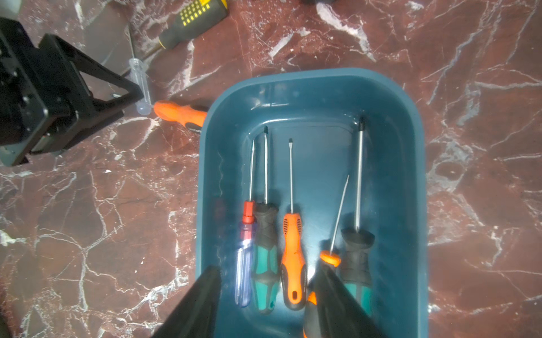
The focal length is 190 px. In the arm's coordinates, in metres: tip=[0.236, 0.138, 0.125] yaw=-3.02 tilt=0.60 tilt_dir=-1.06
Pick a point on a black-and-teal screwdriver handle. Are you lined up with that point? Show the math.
Black-and-teal screwdriver handle: at (358, 241)
Going straight down, the gripper lands at: (292, 230)
Gap right in the image ≈ 0.058 m
Gap up in the image ≈ -0.003 m
Image right, in the arm's axes = (cos(yaw), sin(yaw)) = (cos(-3.02), sin(-3.02)) = (-0.993, -0.121)
Image up, in the arm's axes = (-sin(yaw), cos(yaw)) = (0.121, -0.993)
Move = gap right × image right + gap up × image up = 0.058 × (-0.993, -0.121) + (-0.003) × (0.121, -0.993) = (-0.058, -0.004) m
Goal = tip + move = (0.236, 0.138) + (-0.058, -0.004) = (0.178, 0.134) m
Length of the move = √((-0.058)² + (-0.004)²) = 0.058 m
Lined up (within 0.02 m)? 0.058 ≥ 0.02, so no
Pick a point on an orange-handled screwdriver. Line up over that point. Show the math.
Orange-handled screwdriver: at (189, 116)
Going straight down, the gripper lands at: (292, 230)
Gap right in the image ≈ -0.110 m
Gap up in the image ≈ 0.111 m
Image right, in the arm's axes = (cos(yaw), sin(yaw)) = (cos(-3.02), sin(-3.02)) = (-0.993, -0.121)
Image up, in the arm's axes = (-sin(yaw), cos(yaw)) = (0.121, -0.993)
Move = gap right × image right + gap up × image up = -0.110 × (-0.993, -0.121) + 0.111 × (0.121, -0.993) = (0.123, -0.097) m
Goal = tip + move = (0.236, 0.138) + (0.123, -0.097) = (0.359, 0.041) m
Length of the move = √(0.123² + (-0.097)²) = 0.157 m
Lined up before the move (within 0.02 m)? 0.157 ≥ 0.02, so no
